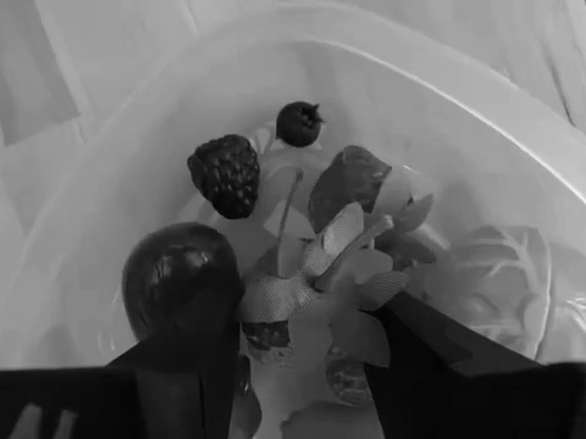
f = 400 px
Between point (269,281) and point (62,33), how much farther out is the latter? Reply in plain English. by 5.3 cm
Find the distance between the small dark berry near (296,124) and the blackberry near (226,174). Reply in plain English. Looks like 3.0 cm.
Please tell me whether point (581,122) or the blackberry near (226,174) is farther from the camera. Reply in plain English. The farther one is point (581,122).
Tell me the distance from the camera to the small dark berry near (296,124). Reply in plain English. That's 13.3 cm.
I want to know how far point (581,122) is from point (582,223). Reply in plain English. It comes to 3.6 cm.
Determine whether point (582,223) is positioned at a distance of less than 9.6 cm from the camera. No.
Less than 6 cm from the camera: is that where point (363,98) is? No.
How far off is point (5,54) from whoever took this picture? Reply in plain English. The camera is 14.2 cm from point (5,54).
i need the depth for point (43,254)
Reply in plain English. It's about 14.6 cm away.
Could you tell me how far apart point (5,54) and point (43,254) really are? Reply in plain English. Somewhere around 7.8 cm.
